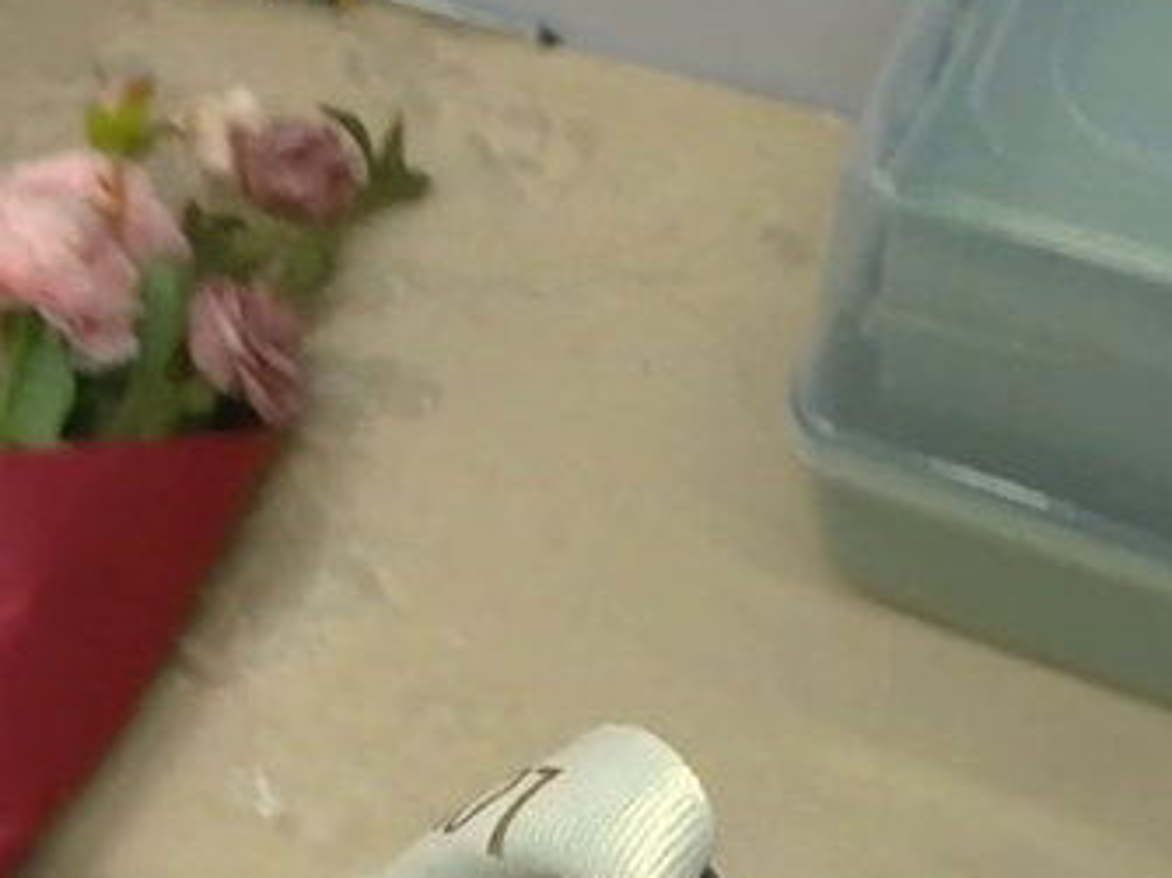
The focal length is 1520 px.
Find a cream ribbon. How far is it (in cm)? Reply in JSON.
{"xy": [596, 823], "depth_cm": 13.5}
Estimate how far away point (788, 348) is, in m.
0.583
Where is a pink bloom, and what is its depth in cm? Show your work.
Position in the image: (246, 327)
Edge pixels: (244, 285), (244, 404)
Apparent size = 404 - 285 = 119 px
Actual size ~ 4.5 cm
Distance from the camera = focal length * actual size / apparent size = 1520 * 4.5 / 119 = 57.5 cm
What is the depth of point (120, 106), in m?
0.575
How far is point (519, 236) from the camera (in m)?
0.618
